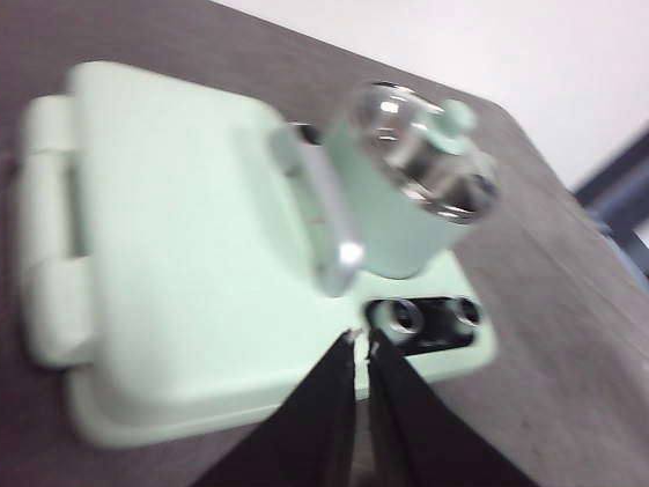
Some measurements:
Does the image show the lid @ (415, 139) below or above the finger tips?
above
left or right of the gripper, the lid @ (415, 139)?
right
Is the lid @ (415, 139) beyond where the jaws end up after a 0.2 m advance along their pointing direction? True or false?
true
